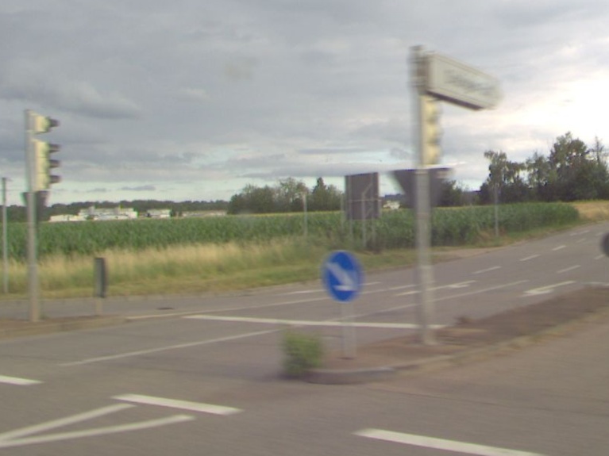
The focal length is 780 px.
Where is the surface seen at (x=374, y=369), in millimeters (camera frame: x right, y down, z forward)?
(776, 1477, 8453)

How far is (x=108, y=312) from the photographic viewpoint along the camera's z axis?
58.9 ft

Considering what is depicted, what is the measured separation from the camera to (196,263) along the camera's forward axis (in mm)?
27793

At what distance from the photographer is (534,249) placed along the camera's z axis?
38.8m

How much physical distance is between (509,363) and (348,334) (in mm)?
3909

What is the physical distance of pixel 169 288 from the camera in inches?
921

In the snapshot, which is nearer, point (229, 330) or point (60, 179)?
point (229, 330)

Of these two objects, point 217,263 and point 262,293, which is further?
point 217,263

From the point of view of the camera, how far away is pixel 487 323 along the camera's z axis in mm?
12060

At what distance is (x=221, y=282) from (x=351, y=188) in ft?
38.5

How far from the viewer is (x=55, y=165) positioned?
49.8 feet

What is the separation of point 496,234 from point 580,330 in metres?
32.5

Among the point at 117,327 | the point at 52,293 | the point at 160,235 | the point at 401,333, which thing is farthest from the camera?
the point at 160,235

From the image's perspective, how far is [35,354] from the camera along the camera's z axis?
11.6 meters

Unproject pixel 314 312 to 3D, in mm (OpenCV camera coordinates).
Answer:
(266, 1701, 16464)

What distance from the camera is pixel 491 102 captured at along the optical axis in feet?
38.7

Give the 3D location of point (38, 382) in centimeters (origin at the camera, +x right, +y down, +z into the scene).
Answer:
(-286, 164, 916)

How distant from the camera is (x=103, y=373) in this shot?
968cm

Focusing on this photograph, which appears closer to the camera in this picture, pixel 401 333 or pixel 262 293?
pixel 401 333

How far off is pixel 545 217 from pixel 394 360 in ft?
160

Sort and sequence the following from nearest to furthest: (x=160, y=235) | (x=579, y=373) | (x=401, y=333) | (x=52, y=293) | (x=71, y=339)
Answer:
(x=579, y=373)
(x=401, y=333)
(x=71, y=339)
(x=52, y=293)
(x=160, y=235)

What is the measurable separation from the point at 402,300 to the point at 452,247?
24754 mm

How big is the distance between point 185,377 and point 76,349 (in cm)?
345
